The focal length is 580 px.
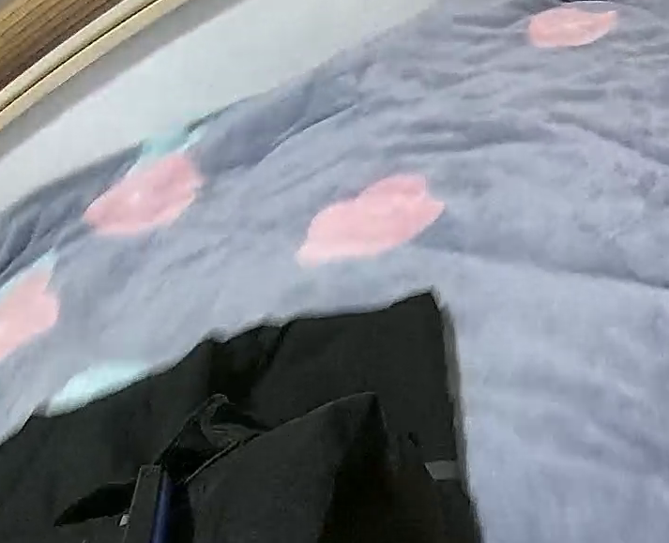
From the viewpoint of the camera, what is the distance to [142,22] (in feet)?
2.669

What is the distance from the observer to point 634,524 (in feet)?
0.788

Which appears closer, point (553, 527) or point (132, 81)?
point (553, 527)

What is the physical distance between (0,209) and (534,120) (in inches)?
37.05

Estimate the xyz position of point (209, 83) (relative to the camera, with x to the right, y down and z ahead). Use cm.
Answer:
(-19.8, -32.0, 92.0)

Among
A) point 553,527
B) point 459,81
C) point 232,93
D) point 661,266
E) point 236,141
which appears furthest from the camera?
point 232,93

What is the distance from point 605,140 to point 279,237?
35.0 cm

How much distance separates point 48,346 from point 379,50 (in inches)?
24.67

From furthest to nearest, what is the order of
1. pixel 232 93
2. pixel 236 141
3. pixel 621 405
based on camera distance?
pixel 232 93 > pixel 236 141 > pixel 621 405

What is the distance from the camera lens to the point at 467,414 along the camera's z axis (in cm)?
34.6

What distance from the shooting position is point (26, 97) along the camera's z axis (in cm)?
83.9

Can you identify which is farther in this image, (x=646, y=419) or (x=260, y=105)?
(x=260, y=105)

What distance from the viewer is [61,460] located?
0.367 metres

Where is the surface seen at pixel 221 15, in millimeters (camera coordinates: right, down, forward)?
(-164, -420, 859)

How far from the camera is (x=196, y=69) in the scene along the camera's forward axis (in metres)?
0.903

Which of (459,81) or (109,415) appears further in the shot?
(459,81)

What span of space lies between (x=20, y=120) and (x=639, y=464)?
1.016 metres

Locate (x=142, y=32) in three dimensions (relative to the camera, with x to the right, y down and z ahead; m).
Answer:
(-0.294, -0.400, 0.848)

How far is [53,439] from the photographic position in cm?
38.5

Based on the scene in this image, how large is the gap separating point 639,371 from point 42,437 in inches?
16.77

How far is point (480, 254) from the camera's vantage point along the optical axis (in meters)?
0.455

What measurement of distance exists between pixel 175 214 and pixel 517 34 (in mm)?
534

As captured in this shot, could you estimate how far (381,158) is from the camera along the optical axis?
24.98 inches
